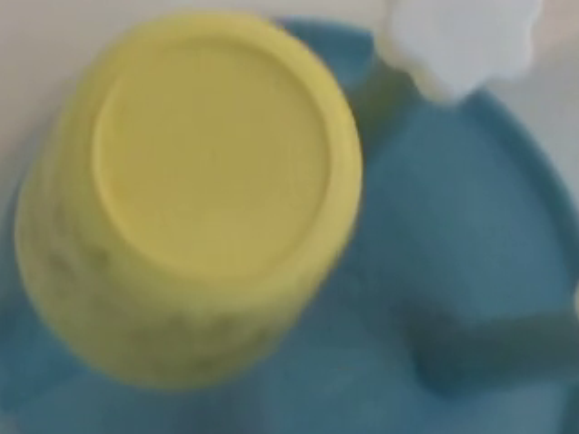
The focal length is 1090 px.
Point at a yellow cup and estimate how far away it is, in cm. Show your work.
Location: (186, 211)
Opposite edges: (59, 121), (322, 279)
Span in pixels = √((322 - 59)² + (279 - 121)²) = 307 px
Physical span ≈ 5.9 cm
Distance = focal length × physical span / span in pixels = 1090 × 5.9 / 307 = 20.9 cm
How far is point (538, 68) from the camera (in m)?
0.376
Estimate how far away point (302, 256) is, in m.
0.203
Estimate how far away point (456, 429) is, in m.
0.348
